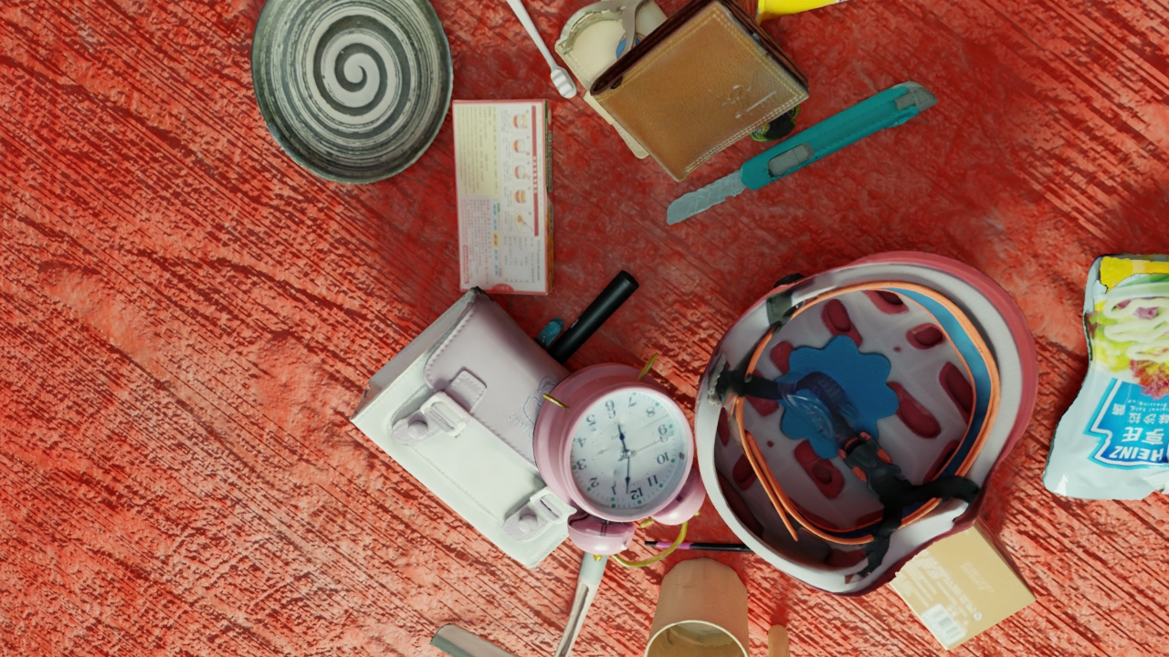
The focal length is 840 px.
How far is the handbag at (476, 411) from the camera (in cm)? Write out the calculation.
Opposite edges: (377, 371), (566, 538)
Real size ~ 20.5 cm
Size in pixels = sqrt((566 - 377)**2 + (538 - 371)**2) = 252 px
Depth = focal length * real size / size in pixels = 840 * 20.5 / 252 = 68.3 cm
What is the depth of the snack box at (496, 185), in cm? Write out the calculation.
Opposite edges: (501, 100), (504, 293)
Real size ~ 15.7 cm
Size in pixels = sqrt((504 - 501)**2 + (293 - 100)**2) = 193 px
Depth = focal length * real size / size in pixels = 840 * 15.7 / 193 = 68.3 cm
